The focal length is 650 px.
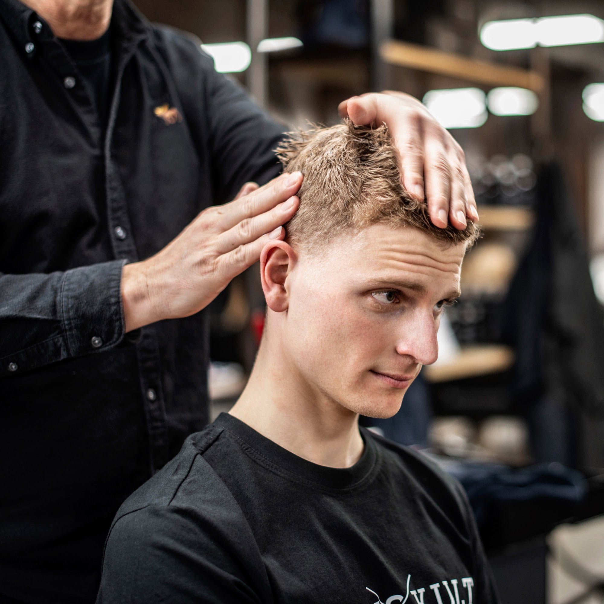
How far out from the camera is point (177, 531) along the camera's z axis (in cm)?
95

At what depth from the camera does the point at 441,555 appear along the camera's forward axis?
47.7 inches

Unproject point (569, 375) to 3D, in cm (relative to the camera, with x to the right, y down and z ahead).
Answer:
(138, 38, 334)

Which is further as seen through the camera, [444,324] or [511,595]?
[444,324]

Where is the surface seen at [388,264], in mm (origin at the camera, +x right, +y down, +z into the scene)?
(141, -61, 1057)

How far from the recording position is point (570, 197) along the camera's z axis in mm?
3455

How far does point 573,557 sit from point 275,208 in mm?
3451

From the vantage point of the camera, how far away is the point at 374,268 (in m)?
1.06

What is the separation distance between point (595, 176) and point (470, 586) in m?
5.54

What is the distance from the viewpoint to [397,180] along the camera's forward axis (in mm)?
1084

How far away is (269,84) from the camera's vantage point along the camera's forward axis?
3002 mm

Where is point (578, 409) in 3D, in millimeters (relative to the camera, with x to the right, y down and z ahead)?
(1427, 554, 3354)

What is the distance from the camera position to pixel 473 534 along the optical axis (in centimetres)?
134

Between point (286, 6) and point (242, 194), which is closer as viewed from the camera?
point (242, 194)

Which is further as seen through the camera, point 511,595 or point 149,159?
point 511,595

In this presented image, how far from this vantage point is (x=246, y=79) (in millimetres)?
3100

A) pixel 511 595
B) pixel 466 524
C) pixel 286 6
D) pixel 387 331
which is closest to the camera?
pixel 387 331

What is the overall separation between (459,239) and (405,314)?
0.16 m

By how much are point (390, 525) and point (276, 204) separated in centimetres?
61

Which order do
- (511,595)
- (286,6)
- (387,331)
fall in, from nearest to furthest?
1. (387,331)
2. (511,595)
3. (286,6)

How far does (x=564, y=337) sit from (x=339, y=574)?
8.68 ft

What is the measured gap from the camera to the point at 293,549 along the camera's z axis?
1038mm

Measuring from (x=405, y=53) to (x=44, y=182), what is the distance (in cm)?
236
